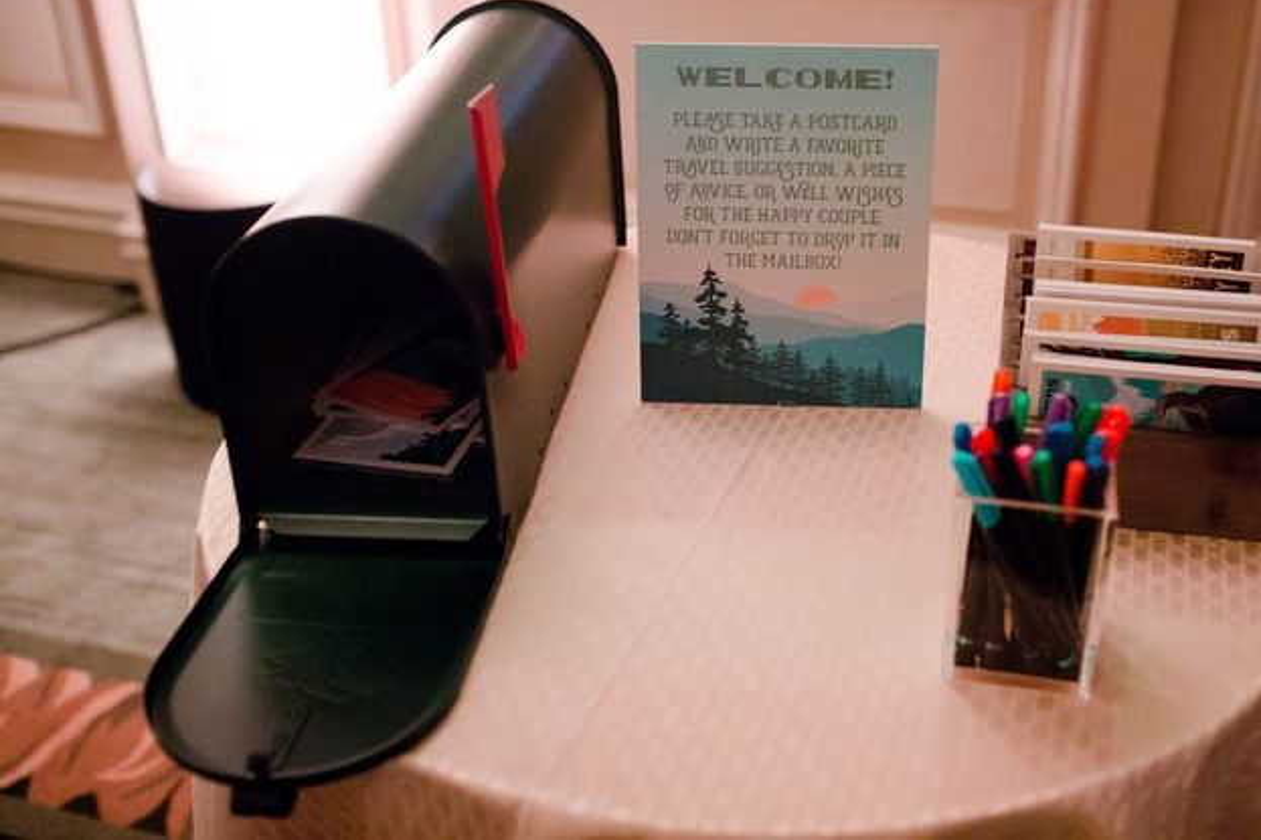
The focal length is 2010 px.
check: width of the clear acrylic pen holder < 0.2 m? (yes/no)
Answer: yes
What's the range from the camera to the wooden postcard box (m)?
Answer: Somewhere near 1.173 m.
